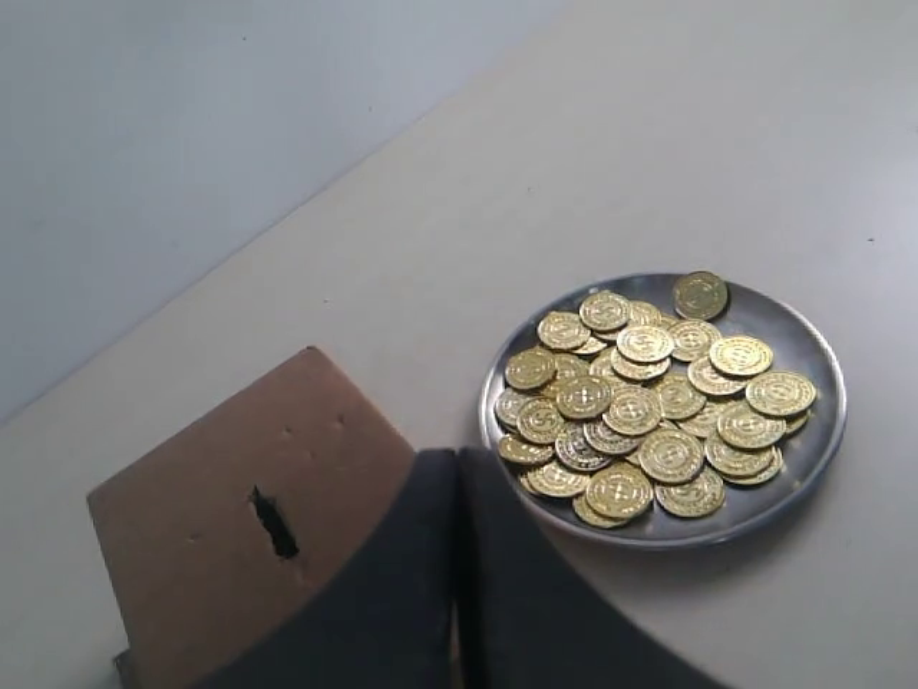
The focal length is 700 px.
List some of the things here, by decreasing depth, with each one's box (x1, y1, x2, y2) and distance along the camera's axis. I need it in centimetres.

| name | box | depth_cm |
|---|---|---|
| gold coin | [579, 290, 630, 332] | 47.7 |
| gold coin | [536, 311, 591, 350] | 47.2 |
| gold coin | [673, 271, 729, 320] | 46.3 |
| gold coin | [505, 347, 555, 390] | 45.5 |
| gold coin | [617, 326, 674, 365] | 44.8 |
| gold coin | [668, 320, 721, 363] | 44.6 |
| gold coin | [518, 398, 565, 445] | 42.4 |
| gold coin | [709, 336, 773, 378] | 42.3 |
| gold coin | [687, 356, 747, 396] | 42.2 |
| round metal tray | [479, 274, 846, 550] | 41.6 |
| gold coin | [653, 373, 707, 421] | 41.4 |
| gold coin | [602, 386, 663, 436] | 41.3 |
| gold coin | [555, 423, 612, 472] | 40.5 |
| gold coin | [746, 372, 816, 416] | 39.6 |
| gold coin | [526, 462, 590, 498] | 39.2 |
| gold coin | [717, 402, 786, 449] | 38.8 |
| gold coin | [638, 429, 704, 484] | 38.7 |
| gold coin | [585, 462, 653, 520] | 37.7 |
| gold coin | [704, 433, 775, 478] | 37.5 |
| gold coin | [656, 468, 726, 518] | 36.6 |

